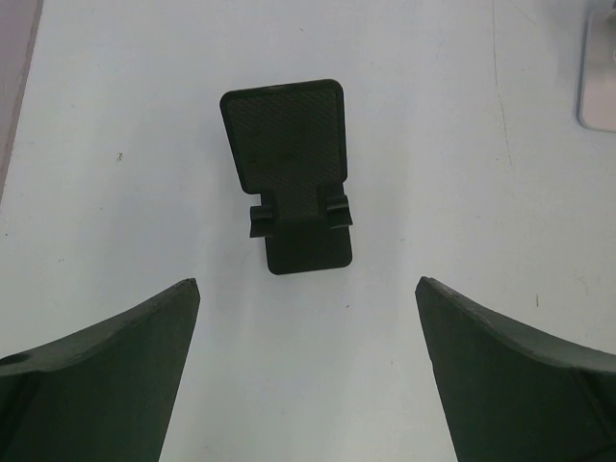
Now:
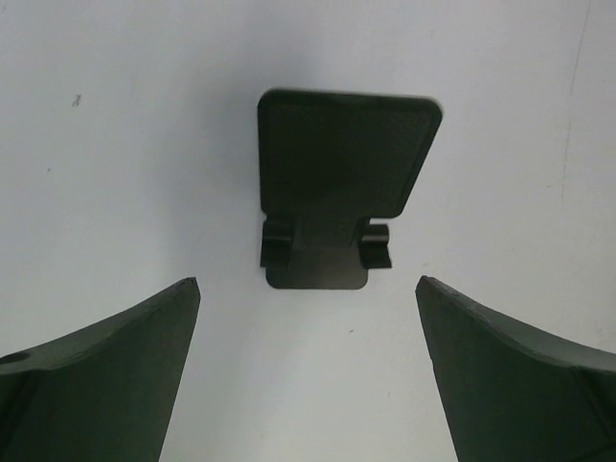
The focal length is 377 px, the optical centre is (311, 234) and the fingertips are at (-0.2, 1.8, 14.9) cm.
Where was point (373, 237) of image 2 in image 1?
[337, 206]
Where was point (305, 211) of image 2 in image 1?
[275, 186]
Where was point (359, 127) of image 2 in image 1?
[289, 108]
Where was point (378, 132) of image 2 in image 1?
[303, 109]
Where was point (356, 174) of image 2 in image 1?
[301, 147]
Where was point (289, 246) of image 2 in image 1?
[271, 222]
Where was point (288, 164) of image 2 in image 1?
[251, 147]
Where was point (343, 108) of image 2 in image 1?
[273, 95]
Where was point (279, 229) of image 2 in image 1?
[262, 209]
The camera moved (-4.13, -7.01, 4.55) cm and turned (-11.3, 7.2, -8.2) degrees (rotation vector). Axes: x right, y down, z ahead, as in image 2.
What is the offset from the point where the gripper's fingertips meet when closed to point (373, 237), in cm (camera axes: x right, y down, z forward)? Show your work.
Match in image 1: (337, 206)
Lens distortion: small
Corrected for the turn = (337, 206) rotated by (11.3, -7.2, 8.2) degrees = (299, 130)
Shift in y = 130 - 237 = -107 px
Pixels from centre = 130 - 234 = -104 px
Depth = (focal length * move down - pixels from centre * move ahead) / shift = (377 * (-7.01) - (-104) * 4.55) / (-107) = (-2642.77 - (-473.2)) / (-107) = -2169.57 / (-107) = 20.3 cm
Right of the camera = (x - centre x) * depth / focal length = (373 - 311) * 20.3 / 377 = 3.3 cm
Down from the camera = (y - centre y) * depth / focal length = (237 - 234) * 20.3 / 377 = 0.2 cm
From the fingertips = (right, down, depth) - fingertips = (3.3, 0.2, 20.3) - (-0.2, 1.8, 14.9) = (3.5, -1.6, 5.4) cm
Would closing now pinch that exact spot? no
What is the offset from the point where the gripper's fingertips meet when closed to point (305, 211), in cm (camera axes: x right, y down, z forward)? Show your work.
Match in image 1: (275, 186)
Lens distortion: small
Corrected for the turn = (275, 186) rotated by (11.3, -7.2, 8.2) degrees = (237, 97)
Shift in y = 97 - 211 = -114 px
Pixels from centre = 97 - 234 = -137 px
Depth = (focal length * move down - pixels from centre * move ahead) / shift = (377 * (-7.01) - (-137) * 4.55) / (-114) = (-2642.77 - (-623.35)) / (-114) = -2019.42 / (-114) = 17.7 cm
Right of the camera = (x - centre x) * depth / focal length = (305 - 311) * 17.7 / 377 = -0.3 cm
Down from the camera = (y - centre y) * depth / focal length = (211 - 234) * 17.7 / 377 = -1.1 cm
From the fingertips = (right, down, depth) - fingertips = (-0.3, -1.1, 17.7) - (-0.2, 1.8, 14.9) = (-0.1, -2.9, 2.8) cm
Would closing now pinch that exact spot? no
